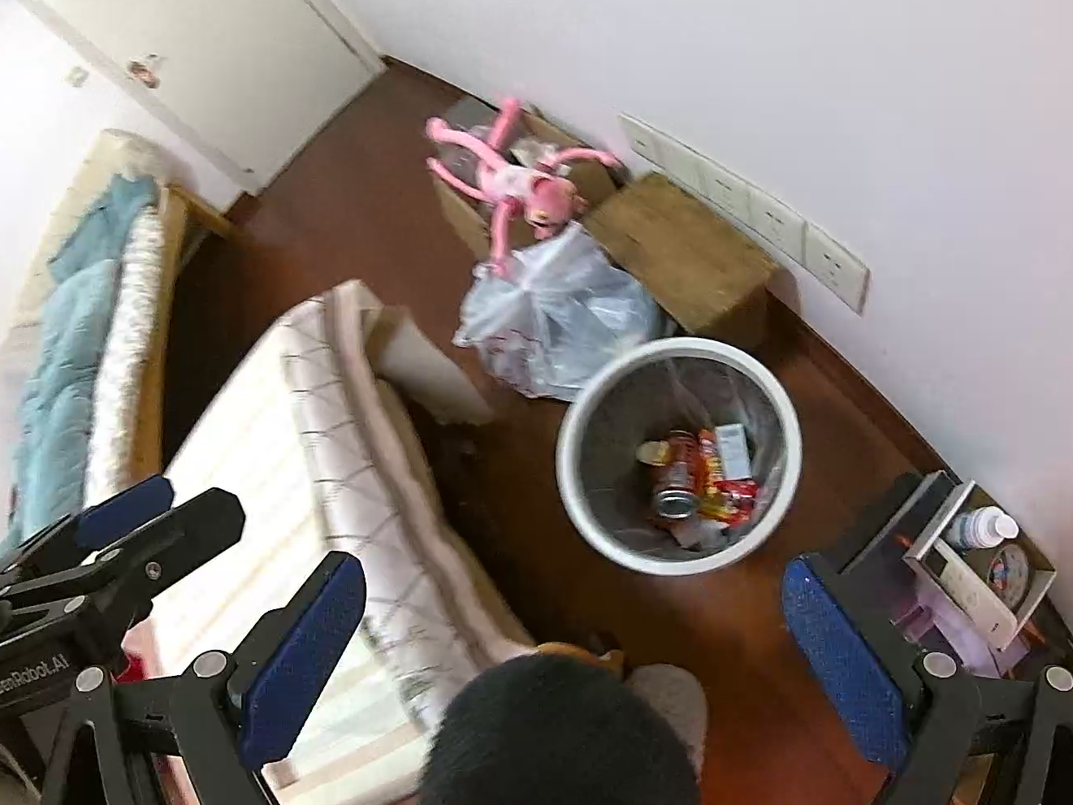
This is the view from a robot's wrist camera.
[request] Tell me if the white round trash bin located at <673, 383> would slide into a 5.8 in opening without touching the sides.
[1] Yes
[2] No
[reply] [2]
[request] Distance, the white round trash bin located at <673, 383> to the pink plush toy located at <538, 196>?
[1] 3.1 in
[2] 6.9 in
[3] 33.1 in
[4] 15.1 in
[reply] [4]
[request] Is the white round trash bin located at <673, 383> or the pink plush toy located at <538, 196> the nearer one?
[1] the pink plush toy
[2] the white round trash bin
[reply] [2]
